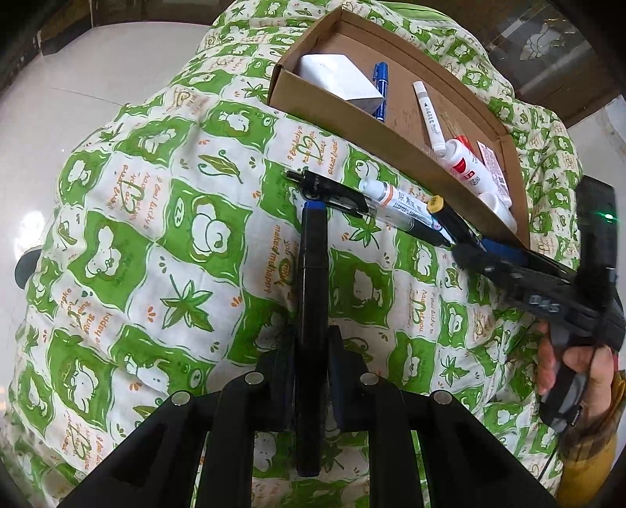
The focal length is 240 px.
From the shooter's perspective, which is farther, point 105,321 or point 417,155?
point 417,155

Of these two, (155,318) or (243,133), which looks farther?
(243,133)

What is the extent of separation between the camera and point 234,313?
0.344 ft

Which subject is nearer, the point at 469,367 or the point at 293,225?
the point at 293,225

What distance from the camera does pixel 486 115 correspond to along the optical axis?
21.7 centimetres

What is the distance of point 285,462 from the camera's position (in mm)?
95

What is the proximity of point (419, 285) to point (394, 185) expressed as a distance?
0.243ft

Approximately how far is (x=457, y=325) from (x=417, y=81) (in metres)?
0.289

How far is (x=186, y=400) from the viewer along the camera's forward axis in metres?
0.063

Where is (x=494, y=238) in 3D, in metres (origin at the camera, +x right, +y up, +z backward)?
(0.196, 0.032, -0.197)

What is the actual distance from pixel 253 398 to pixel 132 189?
0.371 ft

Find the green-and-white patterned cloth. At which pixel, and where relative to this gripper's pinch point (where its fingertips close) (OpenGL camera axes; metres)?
(156, 235), offset (-0.074, 0.051, 0.032)

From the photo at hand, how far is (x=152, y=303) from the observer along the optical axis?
88 millimetres

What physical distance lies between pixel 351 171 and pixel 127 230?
0.135 metres

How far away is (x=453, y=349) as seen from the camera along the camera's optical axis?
0.160 m

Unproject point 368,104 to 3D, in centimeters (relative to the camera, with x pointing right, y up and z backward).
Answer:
(4.4, 12.1, -14.3)

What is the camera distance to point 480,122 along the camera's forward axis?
233 millimetres

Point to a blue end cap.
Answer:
(314, 204)

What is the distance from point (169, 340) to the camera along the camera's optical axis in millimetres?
88
